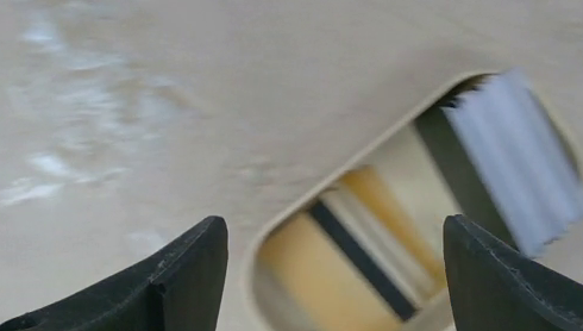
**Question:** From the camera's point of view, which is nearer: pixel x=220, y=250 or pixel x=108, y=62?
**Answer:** pixel x=220, y=250

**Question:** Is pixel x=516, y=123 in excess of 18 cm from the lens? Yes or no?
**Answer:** Yes.

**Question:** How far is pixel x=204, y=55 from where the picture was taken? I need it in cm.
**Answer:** 30.3

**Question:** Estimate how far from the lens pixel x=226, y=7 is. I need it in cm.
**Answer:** 30.5

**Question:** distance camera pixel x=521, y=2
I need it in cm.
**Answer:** 31.1

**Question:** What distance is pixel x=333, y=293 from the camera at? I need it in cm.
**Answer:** 29.8

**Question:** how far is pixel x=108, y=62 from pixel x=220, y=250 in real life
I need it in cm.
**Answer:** 19.6

